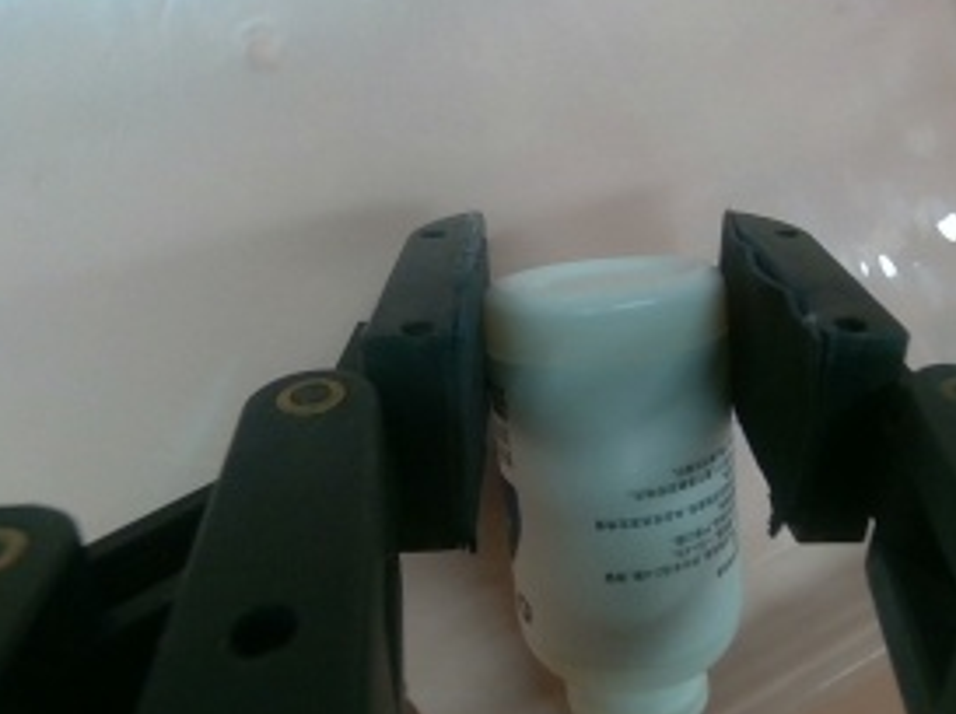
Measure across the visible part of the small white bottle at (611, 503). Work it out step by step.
Physical span ≈ 2.8 cm
Edges: (513, 510), (733, 495)
Span in pixels = √((733 - 513)² + (510 - 495)²) = 221 px
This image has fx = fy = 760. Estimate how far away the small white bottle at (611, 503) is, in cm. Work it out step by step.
Depth = focal length · physical span / span in pixels = 760 · 2.8 / 221 = 9.6 cm
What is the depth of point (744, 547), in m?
0.127
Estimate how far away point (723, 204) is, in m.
0.116
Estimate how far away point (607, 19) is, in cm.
10.9
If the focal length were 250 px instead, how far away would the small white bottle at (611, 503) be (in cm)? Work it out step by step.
Depth = focal length · physical span / span in pixels = 250 · 2.8 / 221 = 3.2 cm
